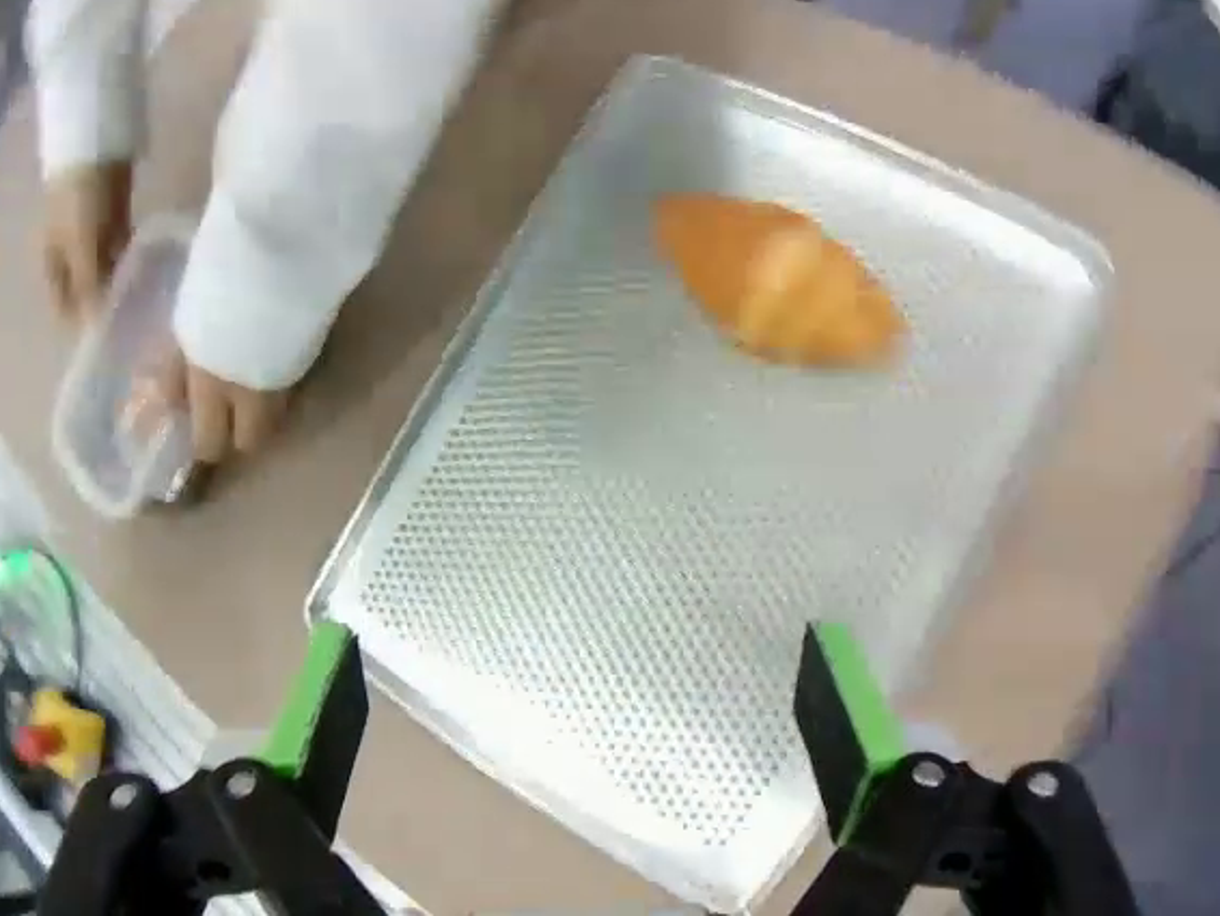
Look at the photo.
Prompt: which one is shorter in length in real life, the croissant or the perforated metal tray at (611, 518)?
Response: the croissant

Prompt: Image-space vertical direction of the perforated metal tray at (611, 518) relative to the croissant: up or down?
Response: down

